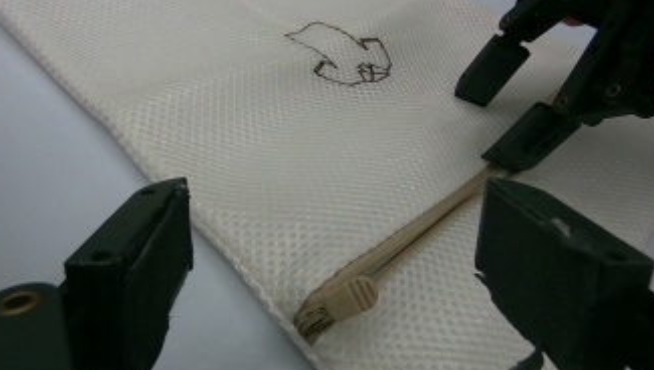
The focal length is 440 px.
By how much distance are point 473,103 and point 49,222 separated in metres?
0.234

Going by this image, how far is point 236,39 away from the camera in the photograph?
26.7 centimetres

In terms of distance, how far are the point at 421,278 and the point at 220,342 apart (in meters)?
0.080

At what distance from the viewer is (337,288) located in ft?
0.466

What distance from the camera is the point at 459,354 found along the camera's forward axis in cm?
15.3

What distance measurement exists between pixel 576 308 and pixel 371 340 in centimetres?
8.9

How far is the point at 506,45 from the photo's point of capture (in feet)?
0.830

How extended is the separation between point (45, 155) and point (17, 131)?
2.0cm

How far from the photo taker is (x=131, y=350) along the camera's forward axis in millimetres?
68

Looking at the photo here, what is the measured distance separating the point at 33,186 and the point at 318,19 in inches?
8.53

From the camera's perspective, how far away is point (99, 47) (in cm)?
23.2

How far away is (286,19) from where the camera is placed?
0.299 meters

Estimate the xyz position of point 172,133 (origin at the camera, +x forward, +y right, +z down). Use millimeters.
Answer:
(200, -73, -24)

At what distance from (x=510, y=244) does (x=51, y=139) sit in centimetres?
18.5

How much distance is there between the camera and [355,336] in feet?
0.495

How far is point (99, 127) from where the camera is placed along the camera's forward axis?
196 millimetres

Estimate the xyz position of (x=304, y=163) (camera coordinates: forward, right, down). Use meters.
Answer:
(0.204, -0.011, -0.010)

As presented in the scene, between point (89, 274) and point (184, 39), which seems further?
point (184, 39)

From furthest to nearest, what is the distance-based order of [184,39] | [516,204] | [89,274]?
[184,39], [516,204], [89,274]

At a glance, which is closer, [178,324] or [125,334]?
[125,334]

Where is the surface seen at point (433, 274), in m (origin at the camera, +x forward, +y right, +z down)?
(0.177, 0.042, 0.036)

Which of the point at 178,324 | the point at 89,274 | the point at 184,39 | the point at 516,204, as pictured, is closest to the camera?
the point at 89,274

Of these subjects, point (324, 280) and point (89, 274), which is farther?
point (324, 280)
